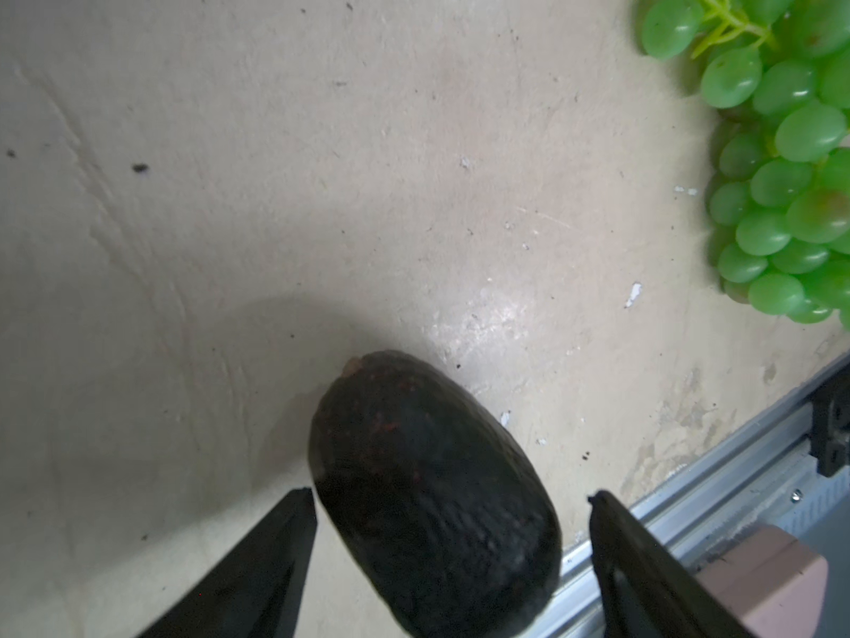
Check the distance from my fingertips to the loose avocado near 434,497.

1.9 cm

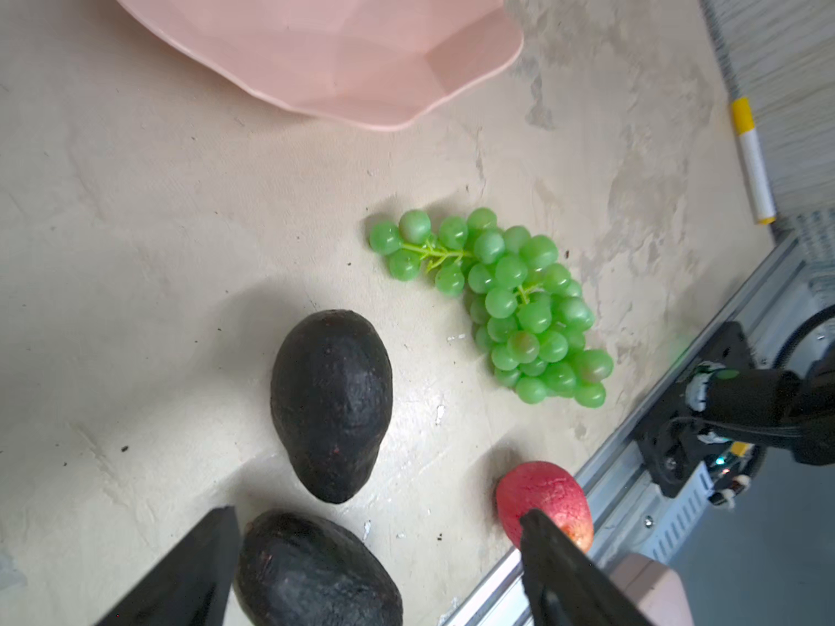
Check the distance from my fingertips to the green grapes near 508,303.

15.3 cm

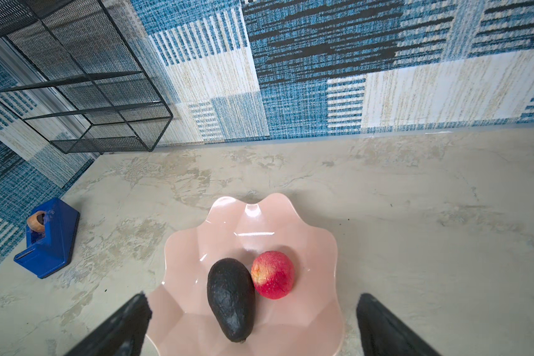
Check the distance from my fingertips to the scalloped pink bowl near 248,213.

26.4 cm

